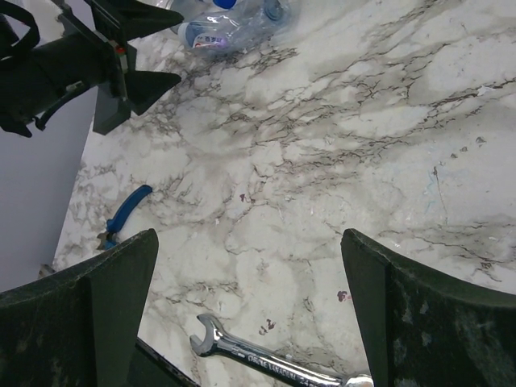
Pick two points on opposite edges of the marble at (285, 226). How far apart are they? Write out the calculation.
Actual span ≈ 34.5 cm
Edge pixels: (285, 31), (285, 354)
Span in pixels = 354 − 31 = 323 px
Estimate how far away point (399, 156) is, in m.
0.253
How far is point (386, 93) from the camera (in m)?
0.272
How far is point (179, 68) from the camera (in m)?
0.505
